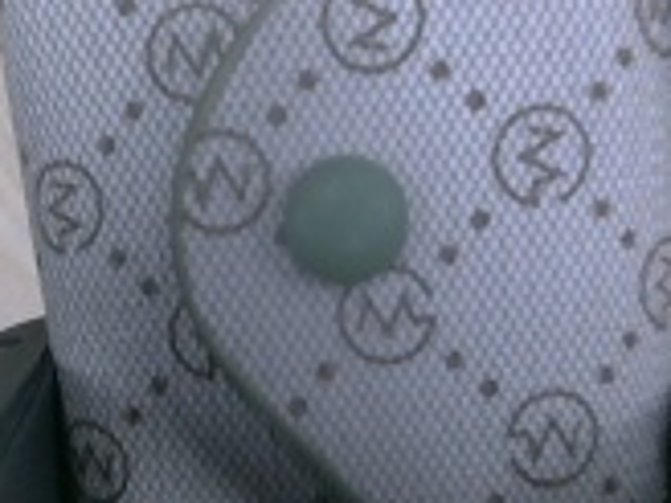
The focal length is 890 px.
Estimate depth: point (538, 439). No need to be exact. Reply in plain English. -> I'd estimate 7 cm.
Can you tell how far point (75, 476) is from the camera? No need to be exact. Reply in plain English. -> About 7 cm from the camera.
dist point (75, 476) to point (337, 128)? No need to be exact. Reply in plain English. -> Somewhere around 4 cm.
